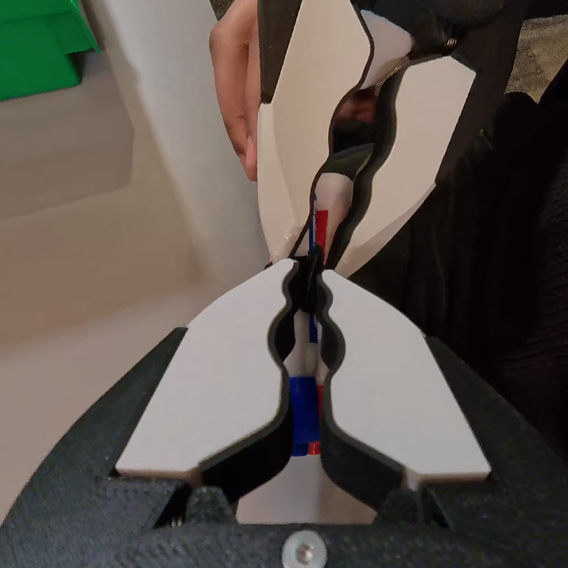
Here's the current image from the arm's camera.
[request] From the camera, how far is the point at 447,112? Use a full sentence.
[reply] The depth of the point at 447,112 is 136 mm.
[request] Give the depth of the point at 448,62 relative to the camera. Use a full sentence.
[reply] The scene depth at the point at 448,62 is 133 mm.
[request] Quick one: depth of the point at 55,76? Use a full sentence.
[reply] The photo places the point at 55,76 at a depth of 230 mm.
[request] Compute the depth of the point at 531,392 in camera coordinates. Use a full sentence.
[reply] From the lens, the point at 531,392 is about 233 mm away.
